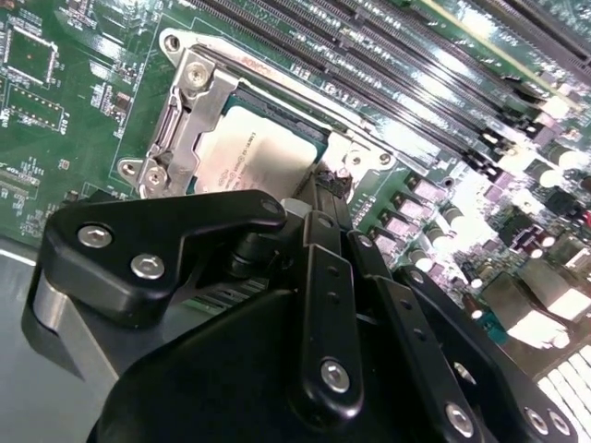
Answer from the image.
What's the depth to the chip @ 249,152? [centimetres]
About 14.6 centimetres.
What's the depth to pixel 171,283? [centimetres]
About 7.2 centimetres.
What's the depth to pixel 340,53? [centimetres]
About 13.3 centimetres.
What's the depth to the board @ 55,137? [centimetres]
About 15.0 centimetres.
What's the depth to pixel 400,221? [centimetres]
About 16.4 centimetres.
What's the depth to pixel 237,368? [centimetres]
About 6.5 centimetres.
